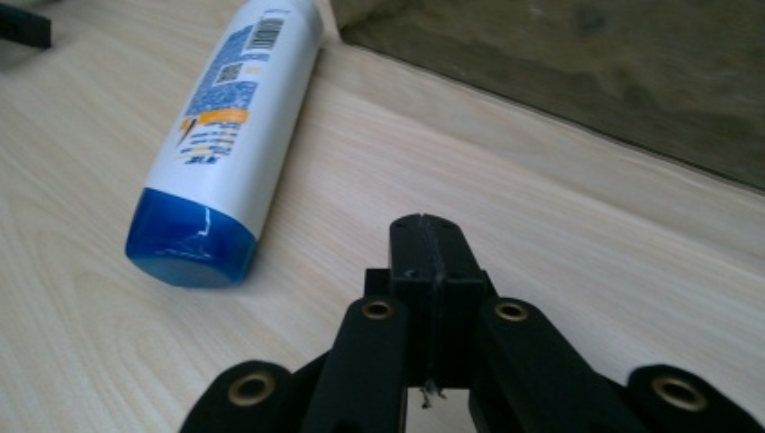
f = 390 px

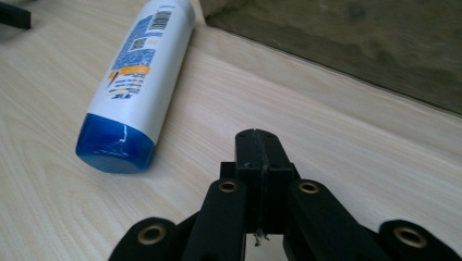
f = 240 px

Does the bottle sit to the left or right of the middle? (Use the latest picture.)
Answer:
Left.
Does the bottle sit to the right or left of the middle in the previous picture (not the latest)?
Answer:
Left.
